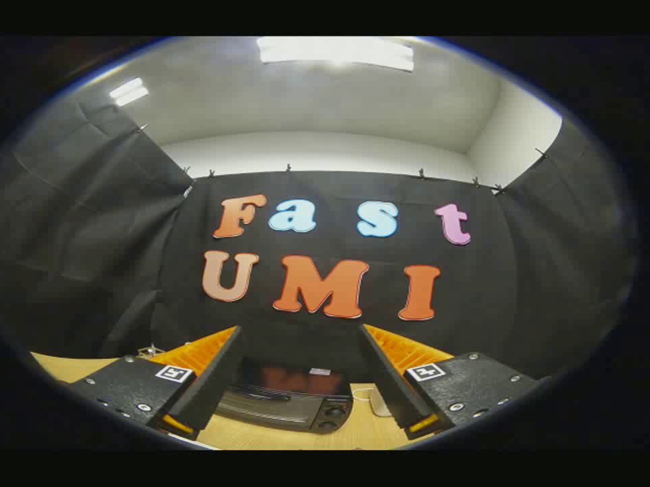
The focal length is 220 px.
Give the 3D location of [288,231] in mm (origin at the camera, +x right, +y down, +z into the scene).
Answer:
(-156, -60, 949)

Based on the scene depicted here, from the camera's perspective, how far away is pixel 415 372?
0.075 m

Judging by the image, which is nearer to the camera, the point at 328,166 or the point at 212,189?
the point at 212,189

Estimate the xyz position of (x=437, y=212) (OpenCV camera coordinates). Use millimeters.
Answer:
(517, -165, 920)

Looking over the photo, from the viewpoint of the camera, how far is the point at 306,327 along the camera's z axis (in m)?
0.799

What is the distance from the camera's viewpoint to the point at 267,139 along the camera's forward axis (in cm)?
198.0

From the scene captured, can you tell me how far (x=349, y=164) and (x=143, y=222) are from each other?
1670mm

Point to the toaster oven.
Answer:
(287, 405)

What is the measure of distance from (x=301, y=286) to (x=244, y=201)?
564mm

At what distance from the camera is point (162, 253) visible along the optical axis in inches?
36.01

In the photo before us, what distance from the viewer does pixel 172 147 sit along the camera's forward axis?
1.987 m

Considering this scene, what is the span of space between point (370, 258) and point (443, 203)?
483mm

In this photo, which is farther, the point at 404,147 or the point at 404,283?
the point at 404,147

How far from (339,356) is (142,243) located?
1075 millimetres

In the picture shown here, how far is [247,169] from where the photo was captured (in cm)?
184.0

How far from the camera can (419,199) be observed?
0.955 m

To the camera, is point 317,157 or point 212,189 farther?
point 317,157

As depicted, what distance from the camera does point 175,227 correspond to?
0.984 m
